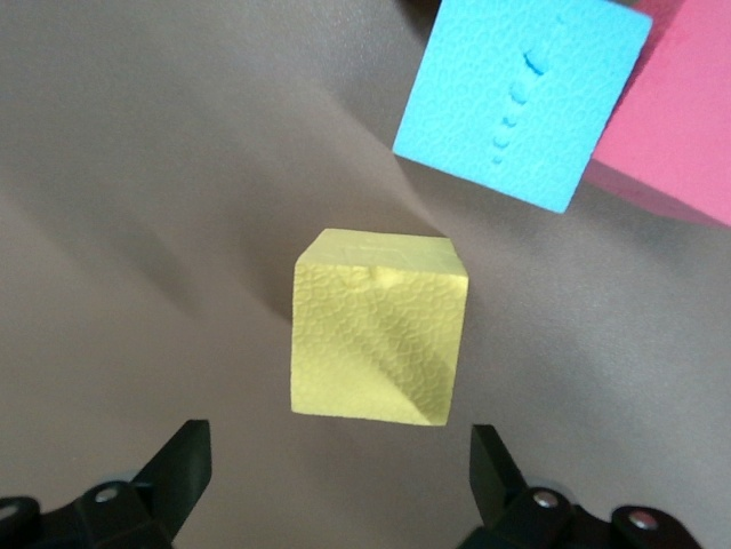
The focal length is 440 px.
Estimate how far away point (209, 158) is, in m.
0.205
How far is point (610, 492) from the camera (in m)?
0.240
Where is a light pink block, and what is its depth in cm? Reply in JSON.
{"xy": [660, 157], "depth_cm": 13.6}
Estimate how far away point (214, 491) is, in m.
0.258
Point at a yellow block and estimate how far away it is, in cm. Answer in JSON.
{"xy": [379, 297], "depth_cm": 15.2}
